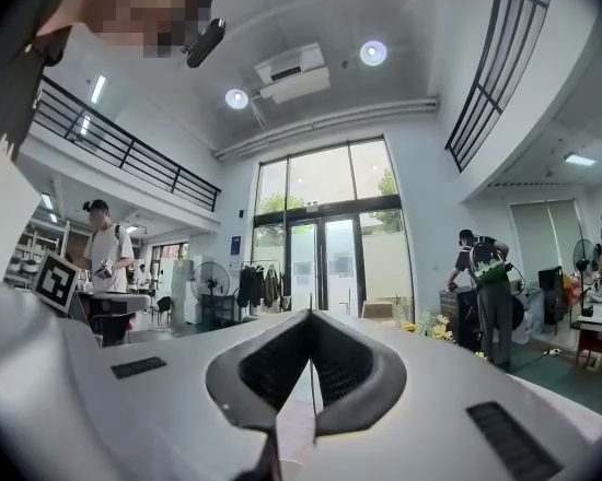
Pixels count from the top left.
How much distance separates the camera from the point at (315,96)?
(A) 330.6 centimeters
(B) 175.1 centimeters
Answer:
(A)
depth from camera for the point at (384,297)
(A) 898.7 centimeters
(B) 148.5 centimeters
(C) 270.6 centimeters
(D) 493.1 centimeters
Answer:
(C)
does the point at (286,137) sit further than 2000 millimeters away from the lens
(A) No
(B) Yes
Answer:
(B)
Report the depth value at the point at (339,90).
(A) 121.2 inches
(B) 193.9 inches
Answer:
(A)
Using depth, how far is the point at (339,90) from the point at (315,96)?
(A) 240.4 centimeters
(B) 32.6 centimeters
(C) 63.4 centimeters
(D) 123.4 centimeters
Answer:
(C)
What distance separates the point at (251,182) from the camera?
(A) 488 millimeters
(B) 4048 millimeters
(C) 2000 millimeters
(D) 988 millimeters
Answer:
(B)
